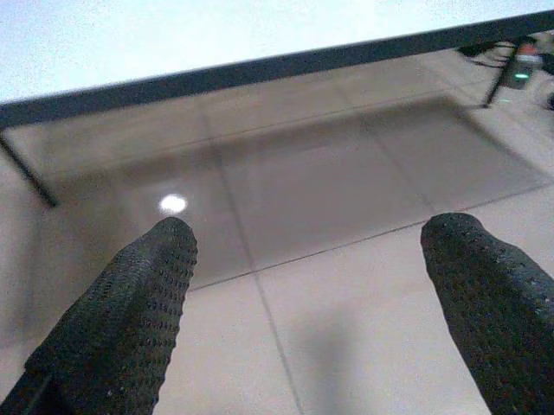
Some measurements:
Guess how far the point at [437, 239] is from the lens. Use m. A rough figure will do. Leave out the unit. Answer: 0.09
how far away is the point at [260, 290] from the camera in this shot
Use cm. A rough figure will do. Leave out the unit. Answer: 86
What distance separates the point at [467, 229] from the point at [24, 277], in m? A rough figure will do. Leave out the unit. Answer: 1.04
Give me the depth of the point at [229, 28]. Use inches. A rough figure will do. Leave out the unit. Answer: 9
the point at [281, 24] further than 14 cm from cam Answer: yes
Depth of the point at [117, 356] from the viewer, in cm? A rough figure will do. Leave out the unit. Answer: 6
